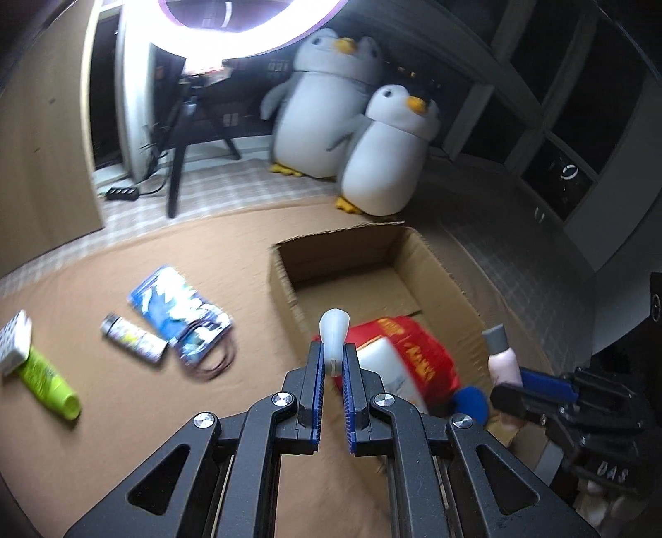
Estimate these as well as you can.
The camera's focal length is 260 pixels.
Q1. The point at x=493, y=164 is how far from the camera?
A1. Around 99.0 cm

Q2. Let me know the depth of the point at x=320, y=359.
A2. Around 10.6 cm

Q3. Report the point-to-point distance between the point at x=421, y=245 and the point at x=217, y=119.
A3. Around 36.2 cm

Q4. Which lies at the greater depth: the point at x=143, y=408 or the point at x=421, y=245?
A4. The point at x=421, y=245

Q5. how far is the point at x=318, y=195 from the point at x=493, y=164 in real life
A5. Around 111.4 cm

